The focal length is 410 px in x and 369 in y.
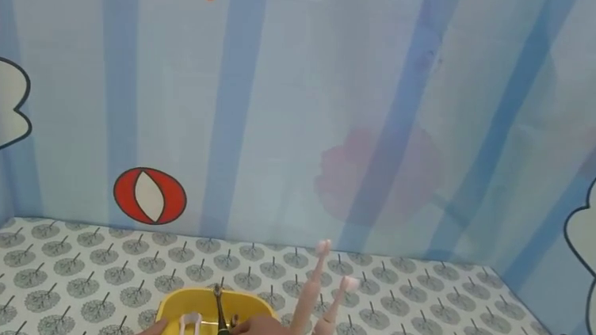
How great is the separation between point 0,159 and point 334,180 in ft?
2.00

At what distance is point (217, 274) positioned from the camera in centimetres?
70.3

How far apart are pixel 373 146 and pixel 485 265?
40.5 cm

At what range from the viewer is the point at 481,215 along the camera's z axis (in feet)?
2.80

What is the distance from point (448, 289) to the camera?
2.709 feet

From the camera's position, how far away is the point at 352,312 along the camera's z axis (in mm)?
694

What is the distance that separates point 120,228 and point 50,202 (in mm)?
146

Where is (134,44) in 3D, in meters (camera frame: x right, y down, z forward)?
(-0.254, -0.209, 0.625)

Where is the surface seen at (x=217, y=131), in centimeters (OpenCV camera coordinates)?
(-14.1, -6.7, 70.7)

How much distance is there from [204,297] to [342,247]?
0.36 metres

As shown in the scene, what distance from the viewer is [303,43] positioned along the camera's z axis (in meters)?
0.67

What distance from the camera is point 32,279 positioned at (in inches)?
22.85

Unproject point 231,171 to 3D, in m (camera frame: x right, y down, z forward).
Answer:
(-0.122, 0.009, 0.745)

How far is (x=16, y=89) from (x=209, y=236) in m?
0.45

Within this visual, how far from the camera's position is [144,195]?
0.75 meters

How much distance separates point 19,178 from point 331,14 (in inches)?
24.74

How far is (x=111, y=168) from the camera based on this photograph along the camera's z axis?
0.72 metres

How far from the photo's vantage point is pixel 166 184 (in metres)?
0.74
